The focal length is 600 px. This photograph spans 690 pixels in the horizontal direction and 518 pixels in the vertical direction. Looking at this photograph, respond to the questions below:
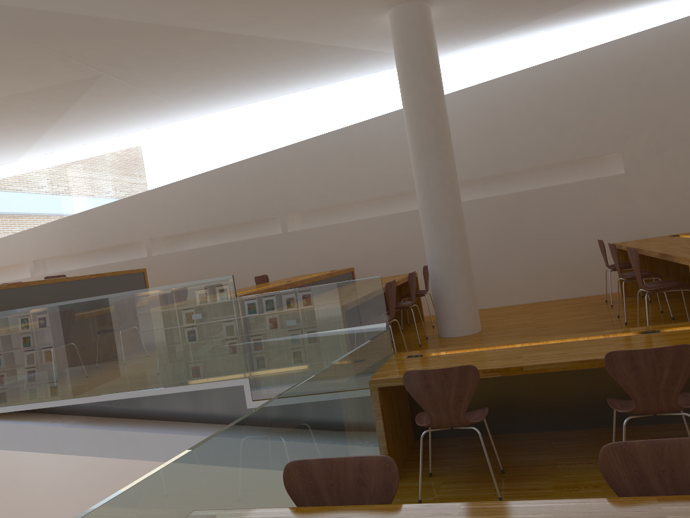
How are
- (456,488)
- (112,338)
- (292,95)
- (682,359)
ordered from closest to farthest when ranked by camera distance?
1. (682,359)
2. (456,488)
3. (112,338)
4. (292,95)

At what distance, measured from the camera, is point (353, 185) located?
7971 millimetres

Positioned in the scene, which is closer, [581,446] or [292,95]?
[581,446]

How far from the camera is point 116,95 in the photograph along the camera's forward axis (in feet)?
24.2

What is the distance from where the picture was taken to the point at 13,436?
480 cm

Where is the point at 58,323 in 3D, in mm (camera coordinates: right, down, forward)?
(-2260, 507, 4711)

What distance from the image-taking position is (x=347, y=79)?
25.9 ft

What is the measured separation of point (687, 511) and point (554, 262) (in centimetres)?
616

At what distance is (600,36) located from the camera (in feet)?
23.4

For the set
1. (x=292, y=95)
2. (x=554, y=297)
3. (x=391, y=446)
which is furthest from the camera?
(x=292, y=95)

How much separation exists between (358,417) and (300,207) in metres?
5.11

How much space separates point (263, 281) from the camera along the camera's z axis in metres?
7.46

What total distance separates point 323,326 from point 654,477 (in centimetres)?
280

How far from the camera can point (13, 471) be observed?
9.88 m

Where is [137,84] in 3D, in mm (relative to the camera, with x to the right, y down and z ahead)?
(-2481, -2079, 7132)

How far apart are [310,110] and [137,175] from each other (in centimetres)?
290

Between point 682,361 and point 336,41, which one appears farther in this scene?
point 336,41

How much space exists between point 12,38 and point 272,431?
507 cm

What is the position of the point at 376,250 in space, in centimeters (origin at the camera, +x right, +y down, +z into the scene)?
(42, -11, 793)

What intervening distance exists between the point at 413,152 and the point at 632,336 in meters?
3.02

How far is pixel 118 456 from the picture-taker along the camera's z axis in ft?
15.1

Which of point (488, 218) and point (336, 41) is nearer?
point (336, 41)

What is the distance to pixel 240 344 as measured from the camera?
440cm
